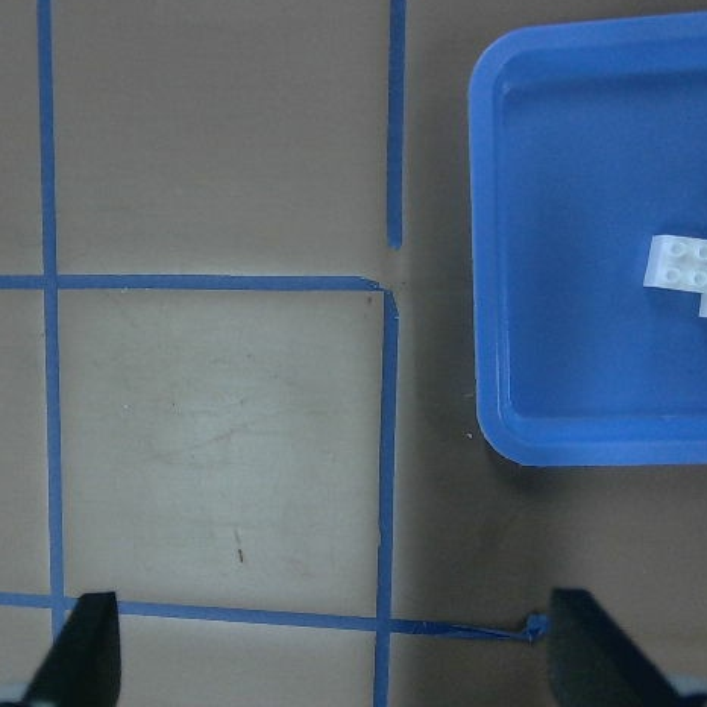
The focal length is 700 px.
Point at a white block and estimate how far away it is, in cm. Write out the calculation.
Pixel: (681, 260)
Endpoints: (677, 288), (684, 237)
Size in the image = √((684 - 677)² + (288 - 237)²) = 51 px
Real size ≈ 3.1 cm
Depth = focal length · real size / size in the image = 700 · 3.1 / 51 = 42.5 cm
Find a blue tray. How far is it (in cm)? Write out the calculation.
Pixel: (618, 131)
Endpoints: (617, 20), (617, 463)
Size in the image = 463 - 20 = 443 px
Real size ≈ 26.3 cm
Depth = focal length · real size / size in the image = 700 · 26.3 / 443 = 41.6 cm
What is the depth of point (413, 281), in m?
0.47
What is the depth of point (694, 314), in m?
0.45
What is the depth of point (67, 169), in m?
0.49
